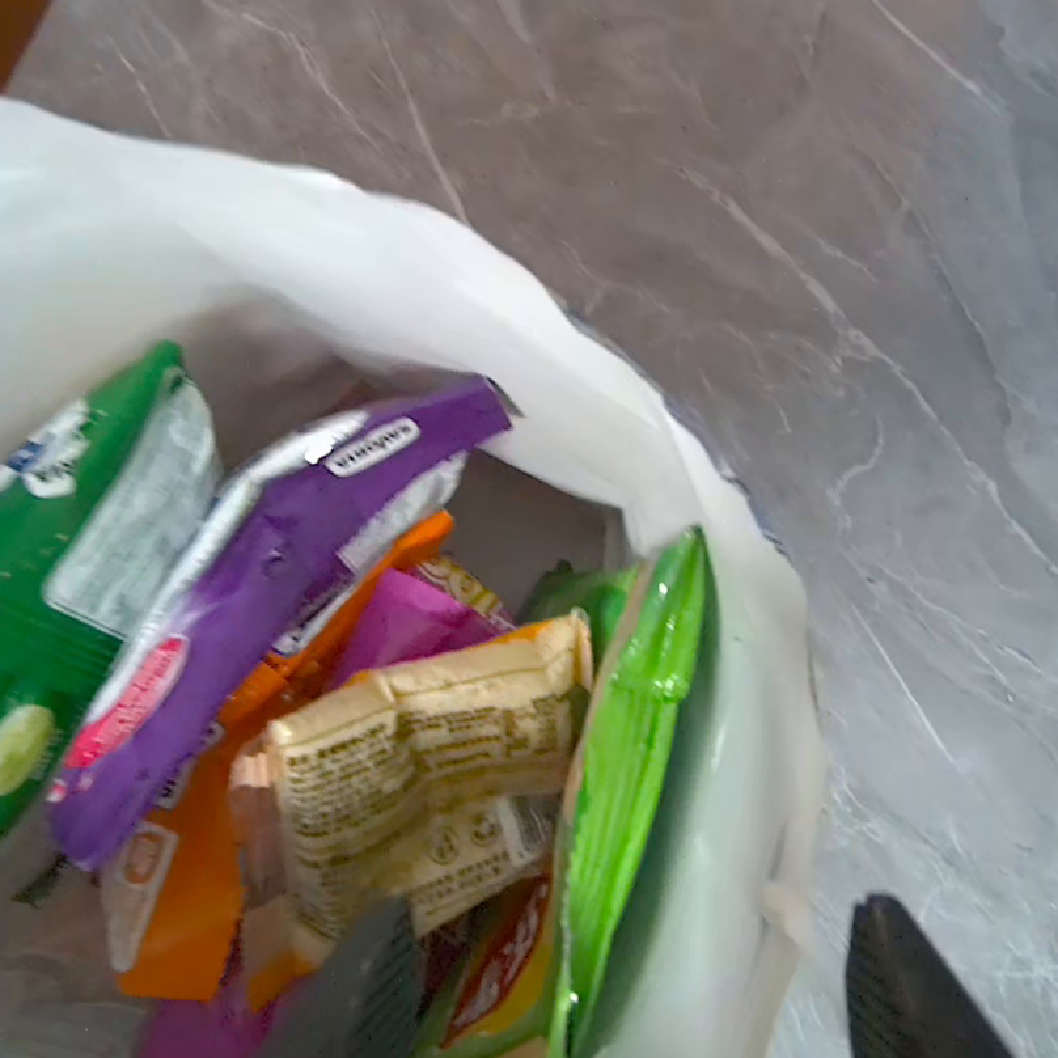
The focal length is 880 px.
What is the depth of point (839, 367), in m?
0.388
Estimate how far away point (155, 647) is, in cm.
19.4
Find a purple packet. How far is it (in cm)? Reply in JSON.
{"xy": [358, 477], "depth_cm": 22.2}
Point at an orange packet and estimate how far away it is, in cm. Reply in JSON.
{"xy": [174, 897], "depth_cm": 20.8}
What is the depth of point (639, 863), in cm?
16.2
